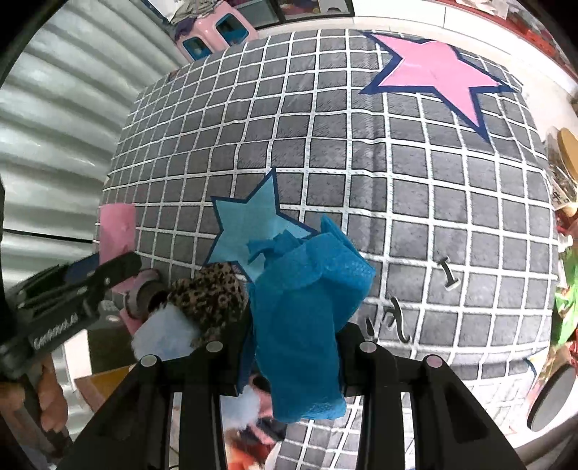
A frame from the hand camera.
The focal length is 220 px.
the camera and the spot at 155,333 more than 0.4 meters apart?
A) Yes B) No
B
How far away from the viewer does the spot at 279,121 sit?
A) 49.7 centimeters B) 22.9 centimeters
B
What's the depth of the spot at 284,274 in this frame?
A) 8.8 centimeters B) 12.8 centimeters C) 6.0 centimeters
A
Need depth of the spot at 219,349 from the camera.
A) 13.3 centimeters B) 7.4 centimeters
B
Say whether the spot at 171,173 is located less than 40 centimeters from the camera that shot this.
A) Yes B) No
A
